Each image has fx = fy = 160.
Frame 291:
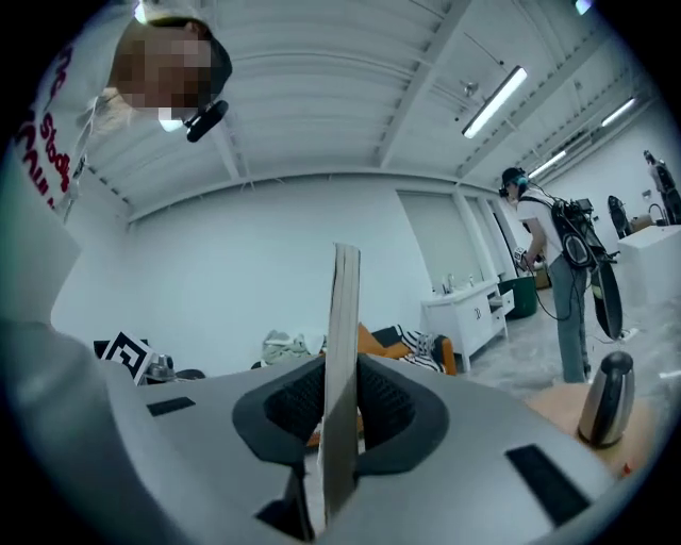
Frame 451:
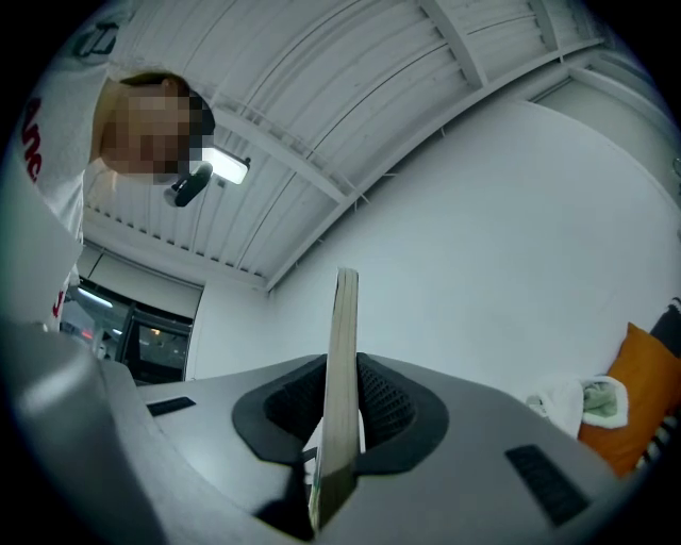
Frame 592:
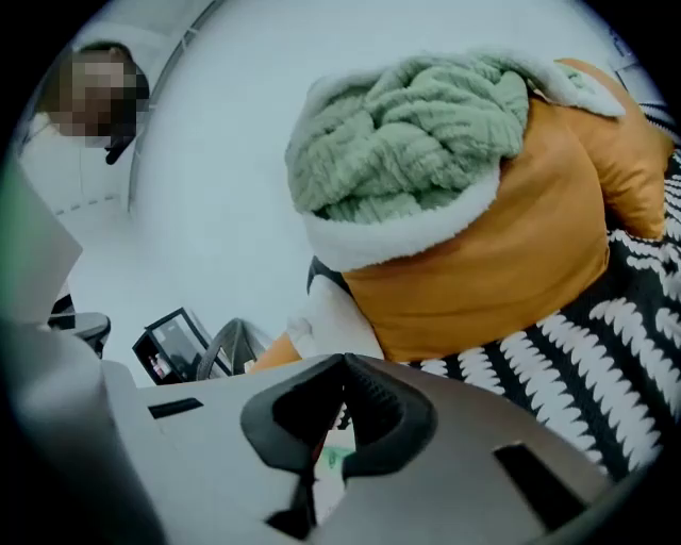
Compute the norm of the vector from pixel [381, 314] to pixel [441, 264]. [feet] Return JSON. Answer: {"answer_ft": 0.4}
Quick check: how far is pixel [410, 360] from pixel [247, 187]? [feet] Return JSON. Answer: {"answer_ft": 2.5}
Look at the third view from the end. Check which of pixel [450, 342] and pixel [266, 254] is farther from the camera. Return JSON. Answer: {"answer": "pixel [266, 254]"}
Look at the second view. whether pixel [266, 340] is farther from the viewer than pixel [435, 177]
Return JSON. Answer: {"answer": true}
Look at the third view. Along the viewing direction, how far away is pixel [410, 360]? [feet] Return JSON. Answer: {"answer_ft": 0.9}
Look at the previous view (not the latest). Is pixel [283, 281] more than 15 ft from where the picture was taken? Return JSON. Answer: {"answer": false}
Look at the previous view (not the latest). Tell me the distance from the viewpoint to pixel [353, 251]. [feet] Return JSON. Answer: {"answer_ft": 5.1}
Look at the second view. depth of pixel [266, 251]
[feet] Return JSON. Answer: {"answer_ft": 7.4}
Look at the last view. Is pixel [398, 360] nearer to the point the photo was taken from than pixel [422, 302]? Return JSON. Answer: {"answer": false}
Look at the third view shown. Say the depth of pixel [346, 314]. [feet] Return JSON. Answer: {"answer_ft": 1.0}
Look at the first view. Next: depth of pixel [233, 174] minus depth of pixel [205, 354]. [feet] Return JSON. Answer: {"answer_ft": 0.8}
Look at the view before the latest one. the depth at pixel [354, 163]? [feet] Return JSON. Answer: {"answer_ft": 4.9}
